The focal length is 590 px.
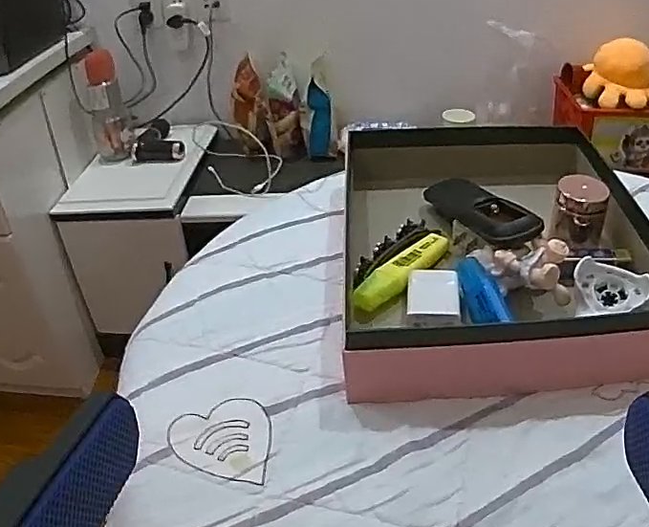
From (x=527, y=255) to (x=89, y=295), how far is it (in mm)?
1165

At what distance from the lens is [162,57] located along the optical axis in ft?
4.437

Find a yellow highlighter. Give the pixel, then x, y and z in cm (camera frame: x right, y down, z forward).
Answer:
(398, 271), at (5.5, 0.6, 44.2)

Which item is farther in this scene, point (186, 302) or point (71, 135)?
point (71, 135)

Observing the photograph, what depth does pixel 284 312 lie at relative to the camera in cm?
44.1

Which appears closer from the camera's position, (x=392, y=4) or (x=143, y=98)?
(x=392, y=4)

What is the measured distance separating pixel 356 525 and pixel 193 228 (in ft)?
3.194

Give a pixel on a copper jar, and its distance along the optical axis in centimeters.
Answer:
(582, 210), 44.1 centimeters

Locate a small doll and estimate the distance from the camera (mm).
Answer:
(534, 268), 390 mm

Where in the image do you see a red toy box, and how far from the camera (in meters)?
(644, 132), 1.123 meters

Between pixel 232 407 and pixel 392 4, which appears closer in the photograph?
pixel 232 407

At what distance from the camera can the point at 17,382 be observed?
1316mm

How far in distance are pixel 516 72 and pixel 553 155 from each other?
759 mm

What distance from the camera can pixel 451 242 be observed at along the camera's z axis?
18.84 inches

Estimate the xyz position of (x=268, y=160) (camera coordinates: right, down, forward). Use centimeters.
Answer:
(-13.0, -23.4, 132.7)

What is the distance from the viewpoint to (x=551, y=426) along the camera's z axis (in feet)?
1.096

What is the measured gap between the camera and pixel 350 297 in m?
0.368

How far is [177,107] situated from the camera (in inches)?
56.34

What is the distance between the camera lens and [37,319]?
1.183m

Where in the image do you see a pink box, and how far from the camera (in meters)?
[520, 373], 0.345 meters

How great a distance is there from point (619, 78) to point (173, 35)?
1.038 m

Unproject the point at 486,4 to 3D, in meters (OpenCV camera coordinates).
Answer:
(0.362, -0.590, 1.215)

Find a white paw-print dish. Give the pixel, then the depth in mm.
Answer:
[611,287], 381 mm
